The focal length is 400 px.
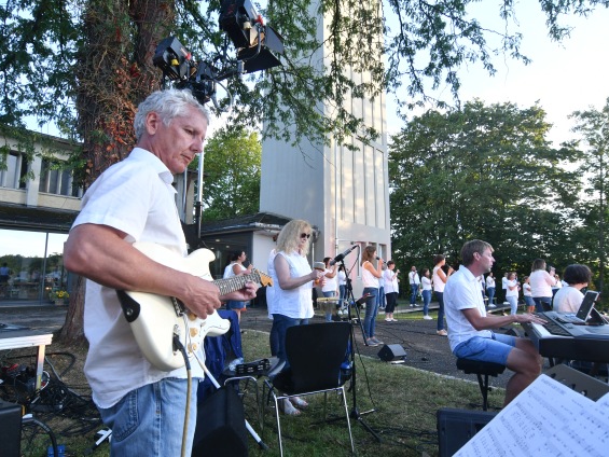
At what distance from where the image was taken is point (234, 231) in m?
17.5

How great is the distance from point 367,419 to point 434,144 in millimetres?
28380

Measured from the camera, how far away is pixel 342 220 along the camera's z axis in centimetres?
1997

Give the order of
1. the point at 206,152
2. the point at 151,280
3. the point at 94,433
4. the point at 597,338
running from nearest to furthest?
the point at 151,280 → the point at 597,338 → the point at 94,433 → the point at 206,152

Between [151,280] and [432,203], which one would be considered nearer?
[151,280]

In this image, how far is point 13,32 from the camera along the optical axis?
7148 millimetres

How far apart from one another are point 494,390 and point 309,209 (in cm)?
1511

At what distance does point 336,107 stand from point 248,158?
25.9 metres

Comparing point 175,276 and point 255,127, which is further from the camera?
point 255,127

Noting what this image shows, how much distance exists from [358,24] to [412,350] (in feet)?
21.1

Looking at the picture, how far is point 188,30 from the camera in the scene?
7522mm

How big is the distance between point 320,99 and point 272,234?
387 inches

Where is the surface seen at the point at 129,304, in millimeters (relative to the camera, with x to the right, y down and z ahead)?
(-556, 242, 1275)

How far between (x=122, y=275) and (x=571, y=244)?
1195 inches

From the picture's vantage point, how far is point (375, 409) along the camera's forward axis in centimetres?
438

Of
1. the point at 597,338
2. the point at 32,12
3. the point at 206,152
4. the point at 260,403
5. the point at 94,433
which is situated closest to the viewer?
the point at 597,338

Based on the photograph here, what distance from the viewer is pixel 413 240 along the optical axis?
29.0 metres

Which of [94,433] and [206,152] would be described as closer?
[94,433]

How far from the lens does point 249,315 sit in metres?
14.3

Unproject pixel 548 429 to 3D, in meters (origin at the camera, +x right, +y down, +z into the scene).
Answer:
(0.59, 0.49, 0.96)

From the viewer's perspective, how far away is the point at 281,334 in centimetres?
446

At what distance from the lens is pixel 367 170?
2172 cm

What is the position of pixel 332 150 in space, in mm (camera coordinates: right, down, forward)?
(1375, -3820, 19456)
